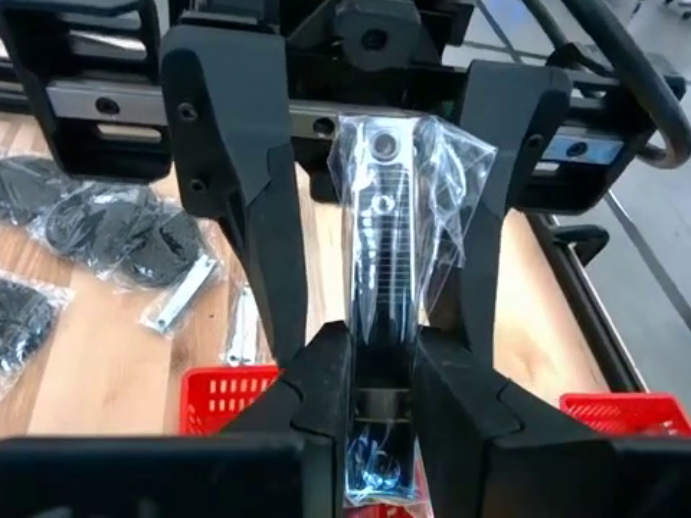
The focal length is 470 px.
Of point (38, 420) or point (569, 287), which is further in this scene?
point (569, 287)

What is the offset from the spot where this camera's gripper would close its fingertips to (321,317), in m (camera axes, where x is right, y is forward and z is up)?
(-0.030, 0.312, -0.034)

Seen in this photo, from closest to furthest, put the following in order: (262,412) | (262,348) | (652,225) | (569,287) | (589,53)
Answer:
(262,412), (589,53), (262,348), (569,287), (652,225)

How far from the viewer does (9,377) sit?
323 millimetres

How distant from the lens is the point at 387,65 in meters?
0.131

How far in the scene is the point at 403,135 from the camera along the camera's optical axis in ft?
0.314

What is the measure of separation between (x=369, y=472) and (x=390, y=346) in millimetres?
27

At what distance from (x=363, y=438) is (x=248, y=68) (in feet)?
0.276

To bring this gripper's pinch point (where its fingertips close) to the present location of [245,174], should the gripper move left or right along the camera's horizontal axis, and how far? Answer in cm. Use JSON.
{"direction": "left", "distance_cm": 3.0}

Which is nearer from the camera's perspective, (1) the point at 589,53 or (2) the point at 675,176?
(1) the point at 589,53

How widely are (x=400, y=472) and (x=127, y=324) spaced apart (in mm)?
333

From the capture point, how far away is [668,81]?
0.131m

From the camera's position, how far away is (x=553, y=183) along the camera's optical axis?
0.160m

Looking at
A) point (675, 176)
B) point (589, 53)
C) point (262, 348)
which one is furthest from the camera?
point (675, 176)

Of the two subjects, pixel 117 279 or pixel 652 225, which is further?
pixel 652 225

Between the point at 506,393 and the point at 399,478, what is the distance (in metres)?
0.039

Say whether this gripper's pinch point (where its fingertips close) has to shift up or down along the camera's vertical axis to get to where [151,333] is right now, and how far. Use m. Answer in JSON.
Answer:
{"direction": "down", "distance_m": 0.041}

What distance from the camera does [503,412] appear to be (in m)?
0.065

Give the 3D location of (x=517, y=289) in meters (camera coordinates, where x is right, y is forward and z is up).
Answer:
(0.183, 0.499, -0.033)

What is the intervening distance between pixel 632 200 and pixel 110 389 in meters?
2.550

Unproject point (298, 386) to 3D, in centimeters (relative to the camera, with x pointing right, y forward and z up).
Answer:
(-0.7, 7.2, -2.0)

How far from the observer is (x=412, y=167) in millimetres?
97

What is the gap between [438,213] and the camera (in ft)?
0.322

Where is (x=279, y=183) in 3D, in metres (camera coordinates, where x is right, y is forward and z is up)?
(-0.014, 0.102, 0.017)

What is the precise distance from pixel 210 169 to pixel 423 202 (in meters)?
0.063

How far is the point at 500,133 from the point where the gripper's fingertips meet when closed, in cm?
6.0

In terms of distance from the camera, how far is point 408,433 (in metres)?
0.096
